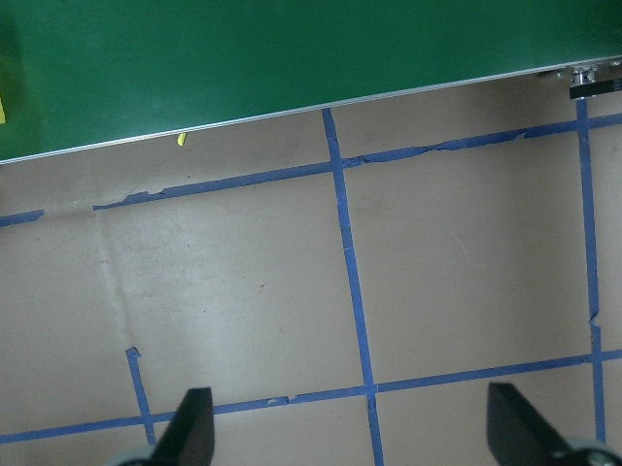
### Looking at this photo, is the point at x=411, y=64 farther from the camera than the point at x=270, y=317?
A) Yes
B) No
B

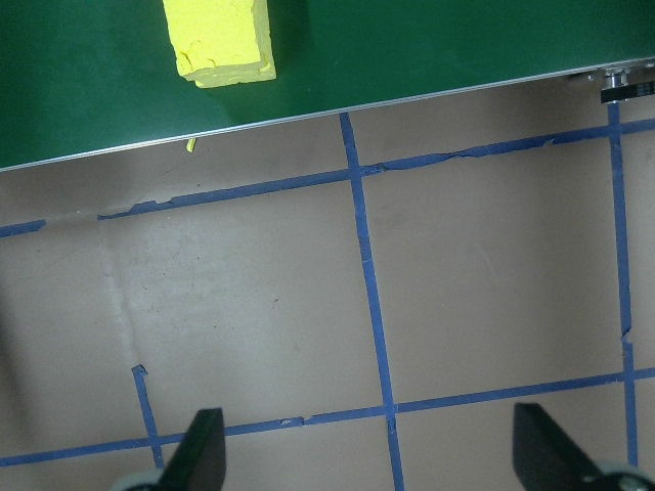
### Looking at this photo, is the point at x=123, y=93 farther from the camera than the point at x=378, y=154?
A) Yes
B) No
B

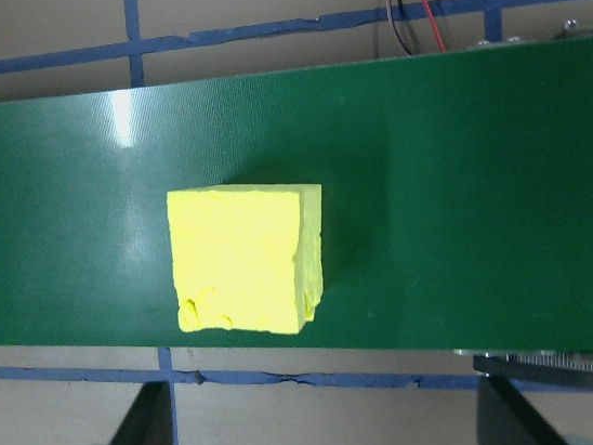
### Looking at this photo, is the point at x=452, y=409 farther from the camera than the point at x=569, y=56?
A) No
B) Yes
B

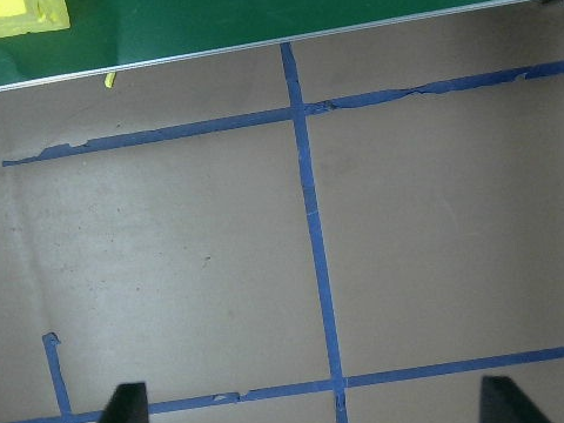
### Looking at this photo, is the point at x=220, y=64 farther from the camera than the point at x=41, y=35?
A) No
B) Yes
B

